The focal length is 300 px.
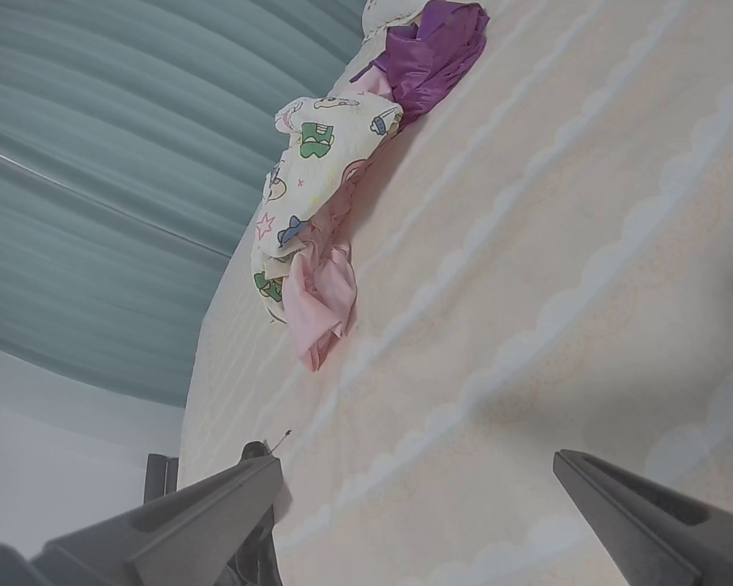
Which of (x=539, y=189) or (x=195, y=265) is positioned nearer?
(x=539, y=189)

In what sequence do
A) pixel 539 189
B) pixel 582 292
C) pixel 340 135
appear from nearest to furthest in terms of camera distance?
1. pixel 582 292
2. pixel 539 189
3. pixel 340 135

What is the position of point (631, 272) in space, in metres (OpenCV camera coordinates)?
(0.108, -0.010, 0.095)

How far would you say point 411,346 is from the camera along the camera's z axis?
18.9 centimetres

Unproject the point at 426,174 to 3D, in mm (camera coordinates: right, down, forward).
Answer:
(51, -105, 253)

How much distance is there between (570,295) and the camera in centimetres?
11.5

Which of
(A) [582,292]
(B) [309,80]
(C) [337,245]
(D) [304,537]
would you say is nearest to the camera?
(A) [582,292]

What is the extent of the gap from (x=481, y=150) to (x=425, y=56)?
0.172 meters

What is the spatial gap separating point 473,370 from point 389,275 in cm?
11.5

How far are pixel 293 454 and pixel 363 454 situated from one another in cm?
11.7

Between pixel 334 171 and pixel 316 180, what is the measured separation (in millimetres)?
21

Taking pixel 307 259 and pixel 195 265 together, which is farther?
pixel 195 265

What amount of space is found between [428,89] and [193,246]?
1738 millimetres

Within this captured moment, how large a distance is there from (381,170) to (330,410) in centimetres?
26.1

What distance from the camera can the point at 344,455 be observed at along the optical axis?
206 millimetres

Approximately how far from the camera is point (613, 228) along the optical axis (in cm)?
10.7

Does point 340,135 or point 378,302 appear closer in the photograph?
point 378,302

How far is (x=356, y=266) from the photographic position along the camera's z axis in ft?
0.952

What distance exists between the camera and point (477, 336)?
0.494 feet

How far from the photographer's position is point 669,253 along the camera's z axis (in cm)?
8.3

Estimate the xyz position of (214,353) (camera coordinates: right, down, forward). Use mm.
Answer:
(-458, 175, 853)

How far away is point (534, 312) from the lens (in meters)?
0.128

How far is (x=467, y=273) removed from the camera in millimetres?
172
